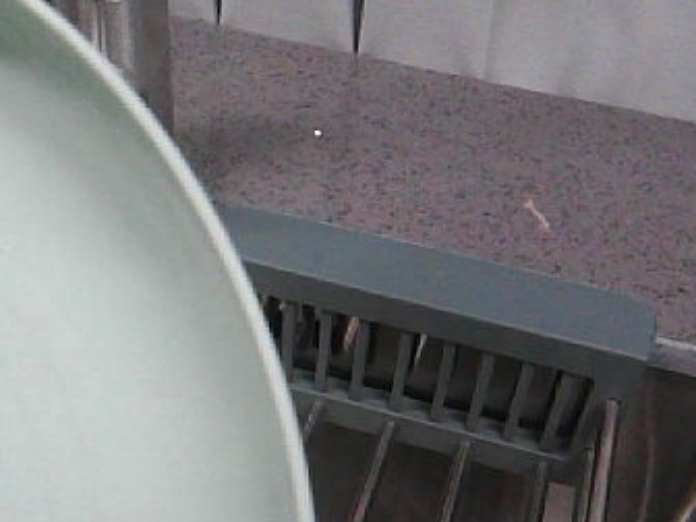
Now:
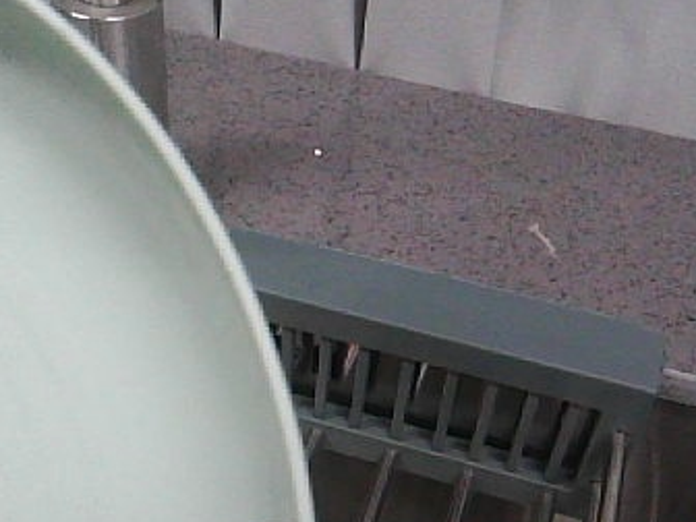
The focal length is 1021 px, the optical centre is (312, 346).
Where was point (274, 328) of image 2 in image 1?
[276, 310]
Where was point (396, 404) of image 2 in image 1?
[395, 377]
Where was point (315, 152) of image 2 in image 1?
[315, 132]
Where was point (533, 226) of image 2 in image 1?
[527, 203]
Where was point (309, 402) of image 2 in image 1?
[310, 376]
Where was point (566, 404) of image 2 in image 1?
[560, 373]
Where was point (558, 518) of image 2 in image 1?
[552, 487]
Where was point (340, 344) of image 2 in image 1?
[340, 318]
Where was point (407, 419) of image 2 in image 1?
[405, 391]
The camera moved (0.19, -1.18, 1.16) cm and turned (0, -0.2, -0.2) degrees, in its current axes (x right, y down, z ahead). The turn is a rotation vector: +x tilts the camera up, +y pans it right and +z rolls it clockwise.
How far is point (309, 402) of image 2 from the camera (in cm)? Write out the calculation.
In image 1: (310, 376)
Lens distortion: small
Corrected for the turn = (310, 376) rotated by (0, 0.2, 0.2) degrees = (313, 376)
Disparity in y = 376 - 402 = -26 px
Pixels from centre = 376 - 346 = 30 px
Depth = (focal length × move down - pixels from centre × move ahead) / disparity = (1021 × (-1.18) - 30 × 1.16) / (-26) = (-1204.78 - 34.8) / (-26) = -1239.58 / (-26) = 47.7 cm
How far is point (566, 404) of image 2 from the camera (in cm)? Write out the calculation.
In image 1: (560, 373)
Lens distortion: small
Corrected for the turn = (560, 373) rotated by (0, 0.2, 0.2) degrees = (564, 374)
Disparity in y = 374 - 404 = -30 px
Pixels from centre = 374 - 346 = 28 px
Depth = (focal length × move down - pixels from centre × move ahead) / disparity = (1021 × (-1.18) - 28 × 1.16) / (-30) = (-1204.78 - 32.48) / (-30) = -1237.26 / (-30) = 41.2 cm
